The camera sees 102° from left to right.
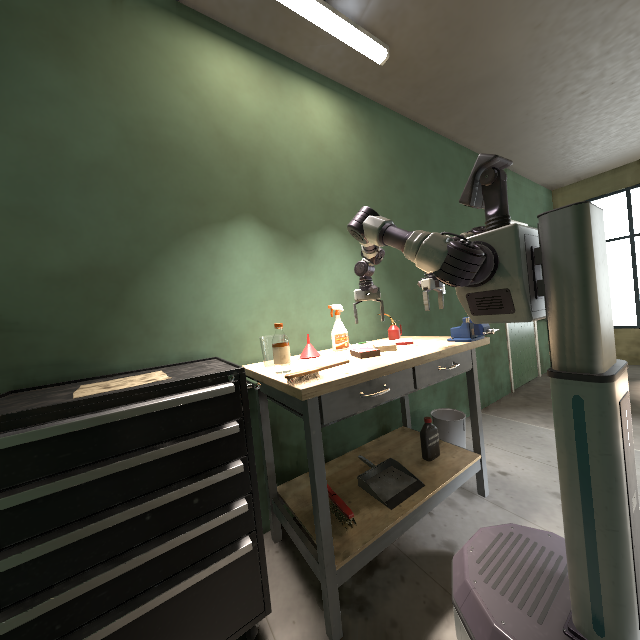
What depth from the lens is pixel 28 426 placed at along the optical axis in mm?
595

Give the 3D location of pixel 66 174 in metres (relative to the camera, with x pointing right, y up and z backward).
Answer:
(-0.985, 0.565, -1.000)

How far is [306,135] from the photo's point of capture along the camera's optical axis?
5.284 ft

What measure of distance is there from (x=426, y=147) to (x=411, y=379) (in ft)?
7.249

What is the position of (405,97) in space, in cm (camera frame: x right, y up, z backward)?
(64.9, 168.9, -195.5)

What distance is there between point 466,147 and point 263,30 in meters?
2.238

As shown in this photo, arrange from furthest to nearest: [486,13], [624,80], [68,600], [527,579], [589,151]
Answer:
[589,151] → [624,80] → [486,13] → [527,579] → [68,600]

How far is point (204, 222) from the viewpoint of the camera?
4.150 ft

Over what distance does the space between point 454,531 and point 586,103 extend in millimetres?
3467

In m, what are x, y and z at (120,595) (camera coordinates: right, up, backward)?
(-0.516, -0.712, -0.666)

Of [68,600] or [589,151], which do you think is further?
[589,151]

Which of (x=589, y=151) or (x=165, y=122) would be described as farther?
(x=589, y=151)

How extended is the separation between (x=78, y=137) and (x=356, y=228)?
1172 millimetres

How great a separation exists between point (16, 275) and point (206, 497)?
102.3 cm

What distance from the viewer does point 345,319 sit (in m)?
1.716

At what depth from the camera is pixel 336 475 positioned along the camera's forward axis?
4.571 ft

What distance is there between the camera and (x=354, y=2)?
132.1 centimetres

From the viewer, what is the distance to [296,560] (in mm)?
1191

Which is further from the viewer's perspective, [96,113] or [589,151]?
[589,151]

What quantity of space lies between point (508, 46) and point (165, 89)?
2.080 meters

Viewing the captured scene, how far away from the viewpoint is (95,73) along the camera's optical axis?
1.061m

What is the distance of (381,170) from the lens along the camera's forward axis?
1.967 m

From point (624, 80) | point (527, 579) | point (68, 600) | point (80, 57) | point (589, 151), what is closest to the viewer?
point (68, 600)
